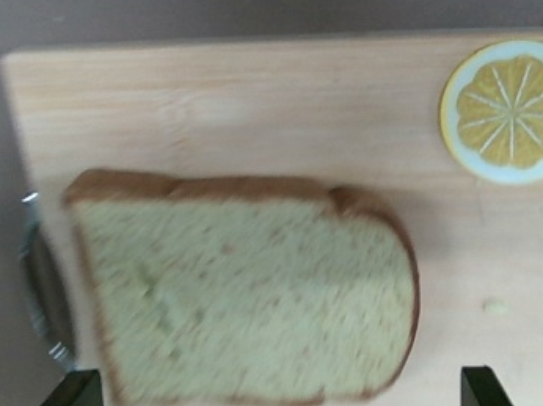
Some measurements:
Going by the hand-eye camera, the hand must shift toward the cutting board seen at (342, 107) up.
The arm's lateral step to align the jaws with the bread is 2.0 centimetres left.
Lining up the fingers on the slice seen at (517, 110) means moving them 8.6 centimetres right and 6.9 centimetres up.
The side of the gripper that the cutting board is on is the right.
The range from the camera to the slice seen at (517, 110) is 23.5 centimetres.
